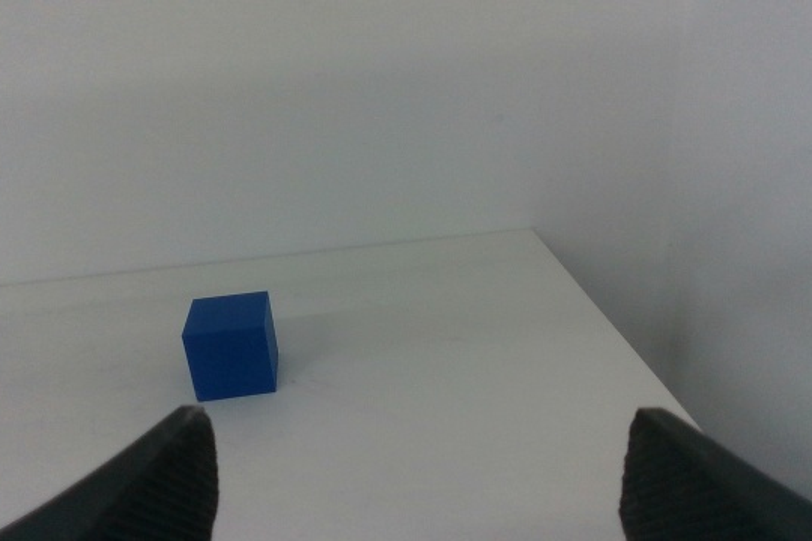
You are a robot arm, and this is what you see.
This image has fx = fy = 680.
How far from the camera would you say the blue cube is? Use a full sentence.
From where the picture was taken, the blue cube is about 42.8cm away.
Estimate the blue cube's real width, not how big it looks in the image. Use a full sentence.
In reality, the blue cube is 5.7cm wide.
